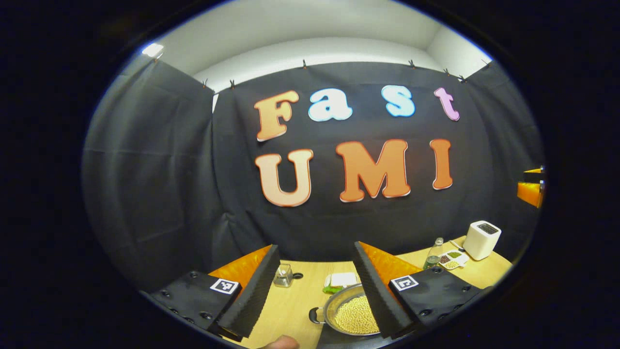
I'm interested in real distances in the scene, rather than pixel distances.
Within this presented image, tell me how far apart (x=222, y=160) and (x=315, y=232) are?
77.2 centimetres

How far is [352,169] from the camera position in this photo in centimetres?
69.2

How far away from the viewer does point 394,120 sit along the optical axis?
2.070ft

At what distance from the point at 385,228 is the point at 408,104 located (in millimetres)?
733

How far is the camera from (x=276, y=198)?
81.1cm

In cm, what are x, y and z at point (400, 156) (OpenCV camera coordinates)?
(42.3, -10.5, 63.0)

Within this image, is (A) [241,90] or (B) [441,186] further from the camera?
(A) [241,90]

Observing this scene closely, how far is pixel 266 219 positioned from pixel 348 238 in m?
0.473

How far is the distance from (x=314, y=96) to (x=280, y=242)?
943 millimetres

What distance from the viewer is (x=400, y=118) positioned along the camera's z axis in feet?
2.033

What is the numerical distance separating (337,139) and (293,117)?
0.271 meters

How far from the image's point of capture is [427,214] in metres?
0.609

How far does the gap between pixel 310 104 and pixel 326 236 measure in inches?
30.79

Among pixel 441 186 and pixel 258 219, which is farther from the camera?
pixel 258 219

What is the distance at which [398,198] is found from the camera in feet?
2.132

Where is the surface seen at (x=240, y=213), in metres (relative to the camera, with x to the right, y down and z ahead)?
(-0.449, 0.271, 0.920)

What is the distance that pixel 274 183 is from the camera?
80.6 centimetres

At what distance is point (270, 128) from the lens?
2.613 ft

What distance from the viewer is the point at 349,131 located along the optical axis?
0.690 meters

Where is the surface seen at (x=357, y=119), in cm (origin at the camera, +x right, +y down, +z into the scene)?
(23.0, -31.1, 67.9)
